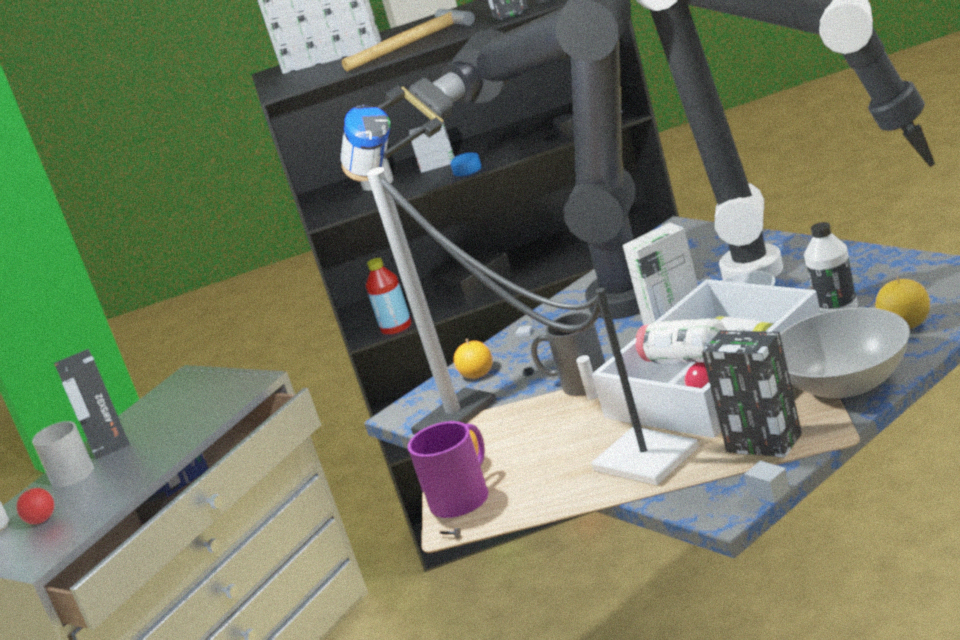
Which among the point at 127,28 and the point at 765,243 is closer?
the point at 765,243

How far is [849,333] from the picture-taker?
2.359 m

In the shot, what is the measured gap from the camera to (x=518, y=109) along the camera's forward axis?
3507mm

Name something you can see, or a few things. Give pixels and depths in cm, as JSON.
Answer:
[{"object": "box", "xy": [660, 270], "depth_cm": 252.8}, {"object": "mug", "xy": [570, 353], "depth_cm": 245.4}]

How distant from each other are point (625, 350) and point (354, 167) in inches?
24.01

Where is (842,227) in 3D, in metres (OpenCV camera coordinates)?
(1.028, -0.262, 4.597)

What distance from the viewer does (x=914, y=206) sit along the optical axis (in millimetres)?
4590

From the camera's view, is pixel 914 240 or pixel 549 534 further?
pixel 914 240

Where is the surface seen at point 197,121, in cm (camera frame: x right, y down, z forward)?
(-93.5, -65.7, 536.5)

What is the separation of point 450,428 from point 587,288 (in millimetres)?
543

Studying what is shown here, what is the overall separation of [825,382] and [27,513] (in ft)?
5.122

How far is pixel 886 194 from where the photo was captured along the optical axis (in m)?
4.715

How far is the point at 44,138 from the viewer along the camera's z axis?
528.6 centimetres

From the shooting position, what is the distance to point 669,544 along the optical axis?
3.433 metres

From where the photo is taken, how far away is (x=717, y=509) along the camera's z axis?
211.3 centimetres

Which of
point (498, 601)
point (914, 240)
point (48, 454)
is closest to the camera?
point (48, 454)

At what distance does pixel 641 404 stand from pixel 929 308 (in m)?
0.451

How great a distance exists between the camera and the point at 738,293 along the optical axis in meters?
2.515
